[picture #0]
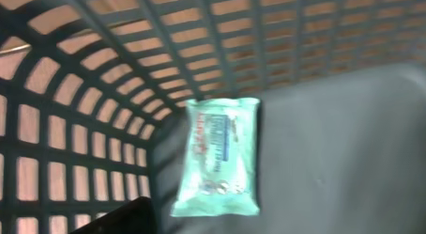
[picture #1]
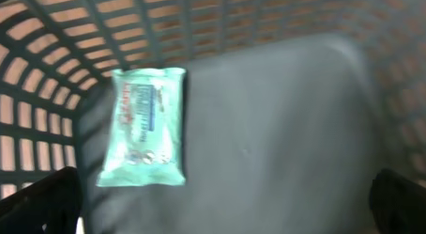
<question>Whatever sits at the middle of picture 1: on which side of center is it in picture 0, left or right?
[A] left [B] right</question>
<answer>[B]</answer>
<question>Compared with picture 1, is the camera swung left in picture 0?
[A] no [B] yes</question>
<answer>[B]</answer>
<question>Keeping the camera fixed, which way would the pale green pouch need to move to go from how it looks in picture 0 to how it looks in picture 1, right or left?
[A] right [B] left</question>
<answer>[B]</answer>
